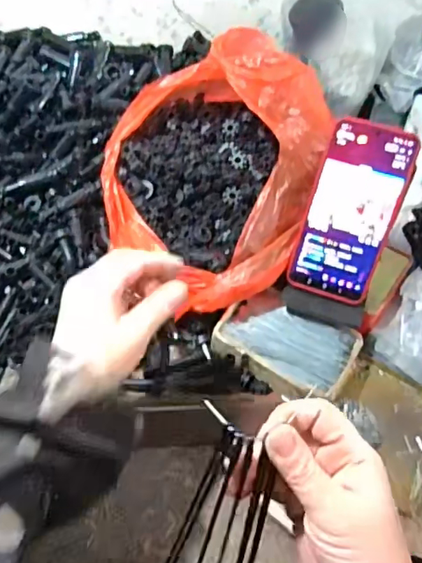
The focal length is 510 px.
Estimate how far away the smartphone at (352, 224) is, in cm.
46.9
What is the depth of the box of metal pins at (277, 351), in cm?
49.8
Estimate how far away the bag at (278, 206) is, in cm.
51.7
